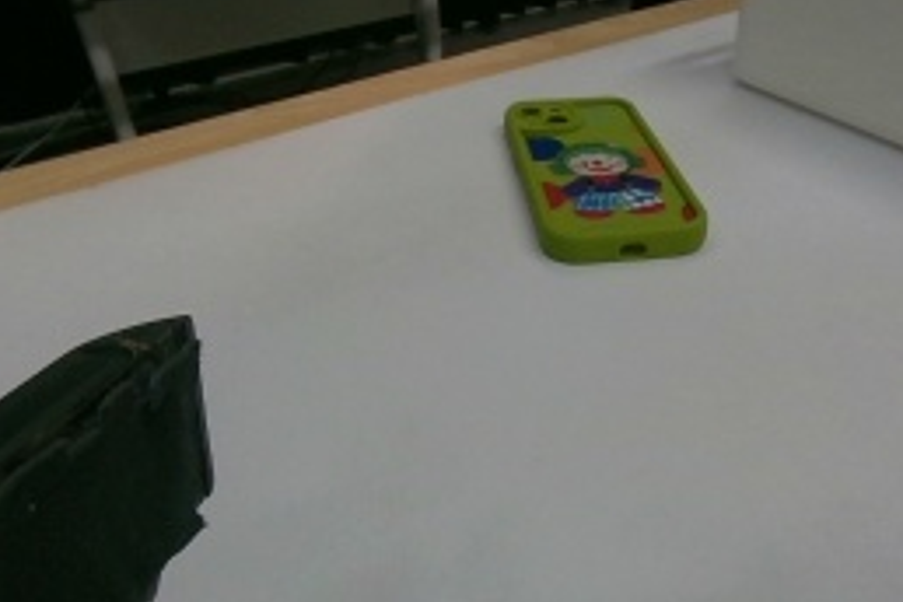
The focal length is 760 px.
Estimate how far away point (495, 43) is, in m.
2.429
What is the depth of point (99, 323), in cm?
30.1
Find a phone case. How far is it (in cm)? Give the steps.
Position in the image: (617, 208)
Edges: (523, 180), (684, 180)
Apparent span = 684 - 523 = 161 px
True span: about 7.7 cm
Distance from the camera = focal length * true span / apparent span = 760 * 7.7 / 161 = 36.3 cm
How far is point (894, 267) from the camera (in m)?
0.326
